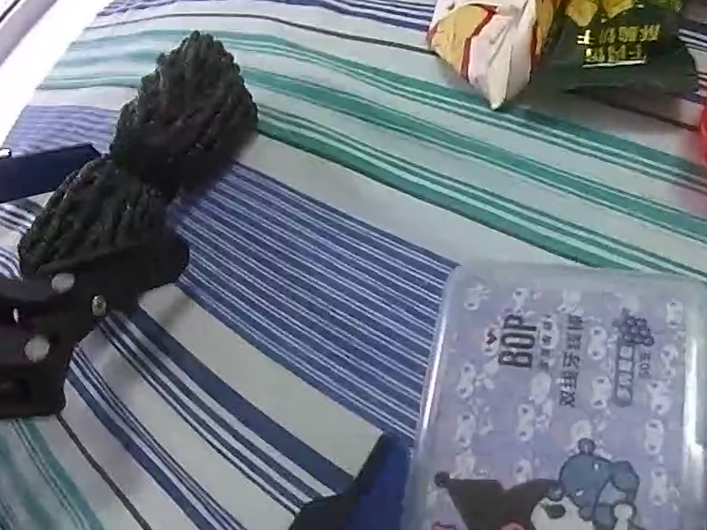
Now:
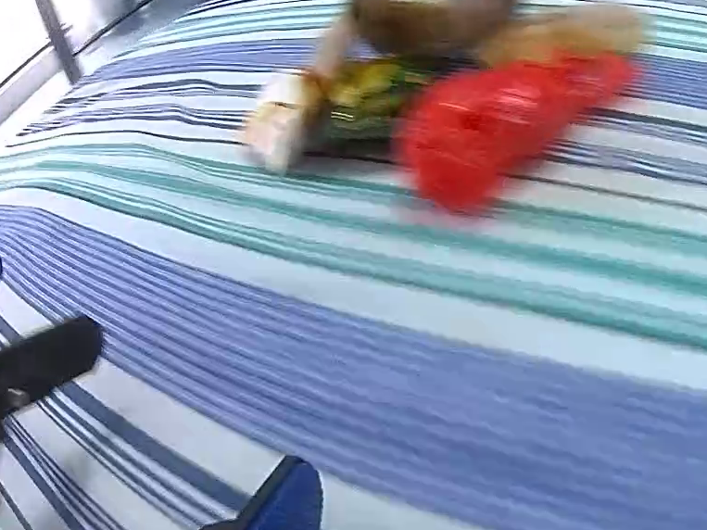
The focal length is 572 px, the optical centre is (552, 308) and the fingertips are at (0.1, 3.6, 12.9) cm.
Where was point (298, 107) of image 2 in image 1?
[520, 19]
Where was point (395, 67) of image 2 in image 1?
out of view
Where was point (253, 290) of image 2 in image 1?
[500, 287]
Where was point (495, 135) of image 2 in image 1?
out of view
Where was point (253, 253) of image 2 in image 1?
[488, 229]
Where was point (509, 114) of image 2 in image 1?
out of view
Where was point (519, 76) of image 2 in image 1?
out of view
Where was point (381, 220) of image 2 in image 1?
[657, 205]
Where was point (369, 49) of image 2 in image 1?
out of view
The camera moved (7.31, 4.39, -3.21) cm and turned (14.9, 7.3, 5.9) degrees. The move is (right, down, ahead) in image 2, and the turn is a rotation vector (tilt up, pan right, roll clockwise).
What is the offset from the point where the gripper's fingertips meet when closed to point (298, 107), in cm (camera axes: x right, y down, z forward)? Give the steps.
In image 1: (520, 19)
Lens distortion: too large to triangulate
Depth by eye ≈ 22.2 cm
Right of the camera ≈ -11.1 cm
Down from the camera ≈ -8.9 cm
From the fingertips = (right, down, depth) - fingertips = (-11.1, -8.9, 22.2) - (0.1, 3.6, 12.9) = (-11.2, -12.5, 9.3) cm
Between the fingers? no
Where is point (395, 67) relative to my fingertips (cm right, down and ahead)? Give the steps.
In image 1: out of view, so can't triangulate
Depth by eye ≈ 24.9 cm
Right of the camera ≈ -7.5 cm
Down from the camera ≈ -11.6 cm
From the fingertips = (right, down, depth) - fingertips = (-7.5, -11.6, 24.9) - (0.1, 3.6, 12.9) = (-7.6, -15.2, 12.0) cm
Between the fingers? no
